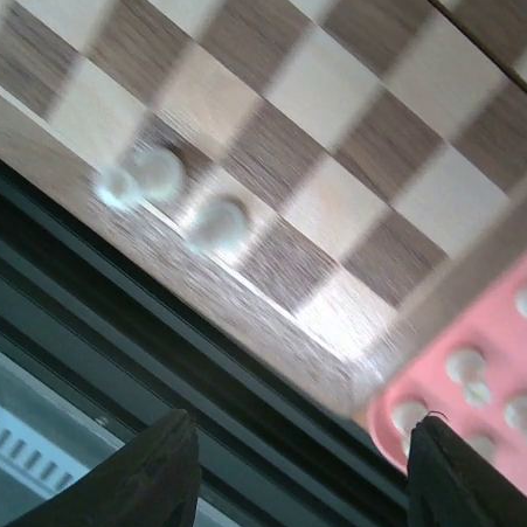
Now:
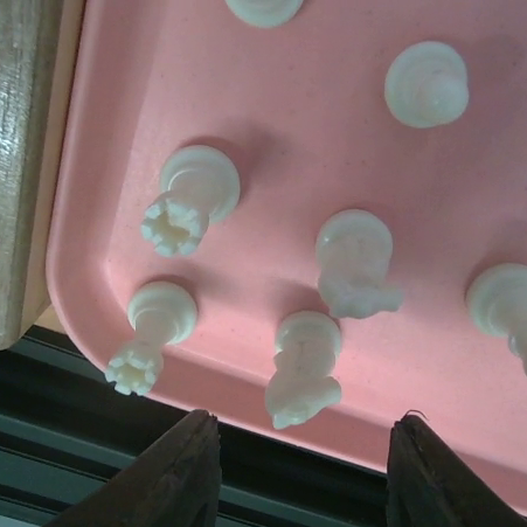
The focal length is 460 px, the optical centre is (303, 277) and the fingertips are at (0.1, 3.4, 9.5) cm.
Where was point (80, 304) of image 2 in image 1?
[378, 416]
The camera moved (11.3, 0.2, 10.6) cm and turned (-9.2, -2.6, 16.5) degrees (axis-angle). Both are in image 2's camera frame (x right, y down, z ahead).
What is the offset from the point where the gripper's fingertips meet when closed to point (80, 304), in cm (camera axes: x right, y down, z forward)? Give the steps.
In image 1: (378, 416)
Lens distortion: small
Without the rotation = (378, 416) rotated by (9.2, 2.6, -16.5) degrees = (422, 311)
Parallax in x = 422 - 80 = 342 px
Pixels from centre = 422 - 303 = 119 px
Depth = (focal length × move right - pixels from centre × move ahead) / parallax = (460 × 11.3 - 119 × 10.6) / 342 = (5198 - 1261.4) / 342 = 3936.6 / 342 = 11.5 cm
Right of the camera = (x - centre x) × depth / focal length = (80 - 303) × 11.5 / 460 = -5.6 cm
Down from the camera = (y - centre y) × depth / focal length = (304 - 277) × 11.5 / 460 = 0.7 cm
From the fingertips = (right, down, depth) - fingertips = (-5.6, 0.7, 11.5) - (0.1, 3.4, 9.5) = (-5.7, -2.7, 2.0) cm
Between the fingers? no
